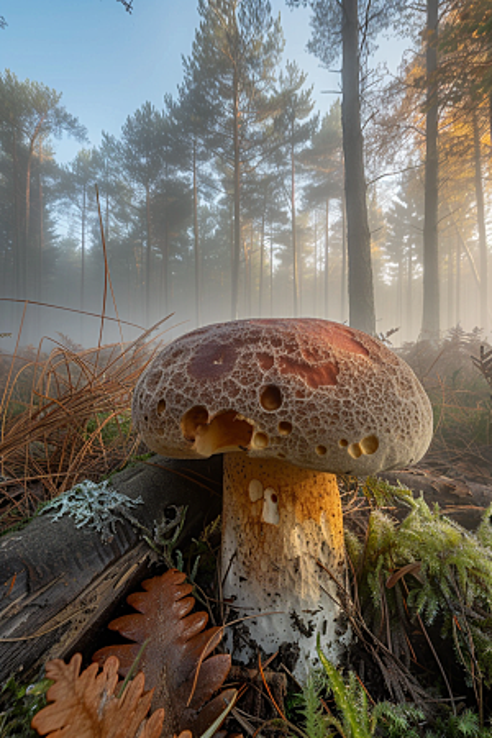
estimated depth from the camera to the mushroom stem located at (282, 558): 18.4 cm
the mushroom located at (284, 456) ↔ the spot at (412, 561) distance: 10.1 cm
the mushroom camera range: 15.7 cm
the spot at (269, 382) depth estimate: 15.5 cm
